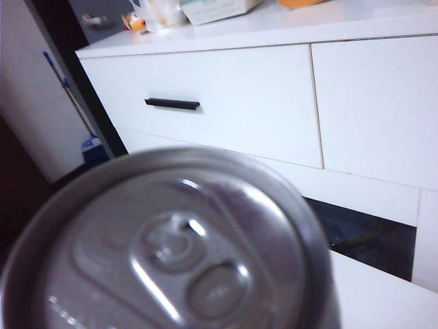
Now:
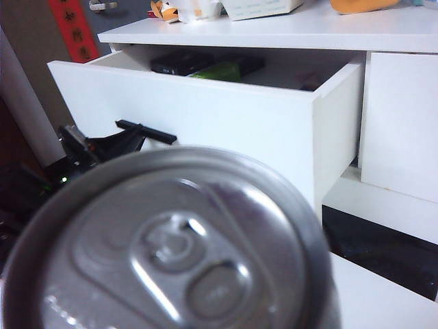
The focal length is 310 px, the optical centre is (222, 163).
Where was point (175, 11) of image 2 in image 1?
[143, 22]
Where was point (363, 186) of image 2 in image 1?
[328, 173]
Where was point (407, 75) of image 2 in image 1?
[347, 63]
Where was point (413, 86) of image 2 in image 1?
[354, 72]
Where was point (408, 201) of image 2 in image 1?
[370, 183]
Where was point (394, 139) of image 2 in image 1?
[347, 125]
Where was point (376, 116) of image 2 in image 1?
[328, 104]
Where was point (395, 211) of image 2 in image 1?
[360, 194]
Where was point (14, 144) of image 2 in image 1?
[19, 162]
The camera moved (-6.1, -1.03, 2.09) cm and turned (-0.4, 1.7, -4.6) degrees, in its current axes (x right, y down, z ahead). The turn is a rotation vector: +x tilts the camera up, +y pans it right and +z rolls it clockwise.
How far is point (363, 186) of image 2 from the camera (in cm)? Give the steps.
In image 1: (328, 173)
Lens distortion: small
With the camera's turn undone = (328, 173) rotated by (0.4, -1.7, 4.6) degrees = (317, 179)
Disparity in x = 317 − 363 = -46 px
Pixels from centre = 317 − 222 = 95 px
Depth = (focal length × move right − pixels from centre × move ahead) ÷ disparity = (310 × (-6.1) − 95 × 2.09) ÷ (-46) = (-1891 − 198.55) ÷ (-46) = -2089.55 ÷ (-46) = 45.4 cm
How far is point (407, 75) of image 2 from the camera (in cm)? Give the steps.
In image 1: (347, 63)
Lens distortion: small
With the camera's turn undone = (347, 63) rotated by (0.4, -1.7, 4.6) degrees = (344, 72)
Disparity in x = 344 − 407 = -63 px
Pixels from centre = 344 − 222 = 122 px
Depth = (focal length × move right − pixels from centre × move ahead) ÷ disparity = (310 × (-6.1) − 122 × 2.09) ÷ (-63) = (-1891 − 254.98) ÷ (-63) = -2145.98 ÷ (-63) = 34.1 cm
